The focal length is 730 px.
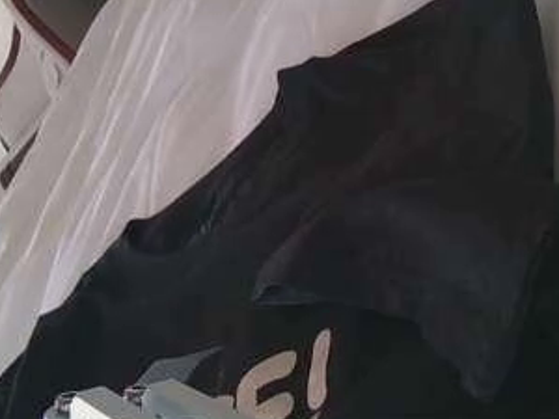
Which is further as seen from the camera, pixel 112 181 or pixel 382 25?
pixel 112 181

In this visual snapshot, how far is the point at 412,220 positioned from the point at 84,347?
28.8 cm

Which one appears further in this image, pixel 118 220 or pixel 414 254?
pixel 118 220

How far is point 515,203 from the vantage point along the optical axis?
0.658 ft

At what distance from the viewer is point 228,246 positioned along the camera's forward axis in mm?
404

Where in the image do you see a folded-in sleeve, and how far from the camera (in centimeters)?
(431,192), 23.2 centimeters

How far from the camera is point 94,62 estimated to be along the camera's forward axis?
4.138 ft

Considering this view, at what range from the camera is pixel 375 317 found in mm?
263

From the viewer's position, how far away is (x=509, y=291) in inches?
7.33

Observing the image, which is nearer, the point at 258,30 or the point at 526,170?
the point at 526,170

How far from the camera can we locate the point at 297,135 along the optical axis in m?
0.411

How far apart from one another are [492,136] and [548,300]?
0.092 meters

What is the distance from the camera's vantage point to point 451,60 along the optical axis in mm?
314

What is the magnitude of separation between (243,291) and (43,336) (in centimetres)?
16.7

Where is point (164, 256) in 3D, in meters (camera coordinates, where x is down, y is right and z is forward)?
(0.029, -0.069, 0.461)

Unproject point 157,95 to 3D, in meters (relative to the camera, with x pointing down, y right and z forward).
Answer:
(-0.111, -0.118, 0.731)

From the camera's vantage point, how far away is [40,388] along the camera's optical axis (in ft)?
1.446

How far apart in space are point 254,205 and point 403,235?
18.1 cm
